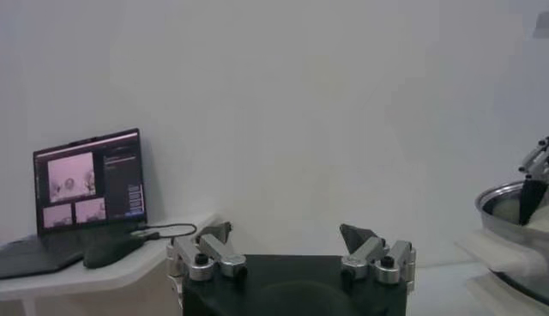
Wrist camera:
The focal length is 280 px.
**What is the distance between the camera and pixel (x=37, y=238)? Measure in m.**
0.776 meters or so.

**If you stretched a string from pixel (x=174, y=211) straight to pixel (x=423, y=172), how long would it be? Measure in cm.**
Looks like 63.1 centimeters.

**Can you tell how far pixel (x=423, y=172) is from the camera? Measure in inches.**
I'd estimate 25.1 inches.

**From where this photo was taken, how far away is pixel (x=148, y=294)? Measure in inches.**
Pixel (x=148, y=294) sits about 31.3 inches away.

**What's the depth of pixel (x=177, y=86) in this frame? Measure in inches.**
Depth: 29.2 inches.

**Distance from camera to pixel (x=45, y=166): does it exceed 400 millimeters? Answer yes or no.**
Yes.

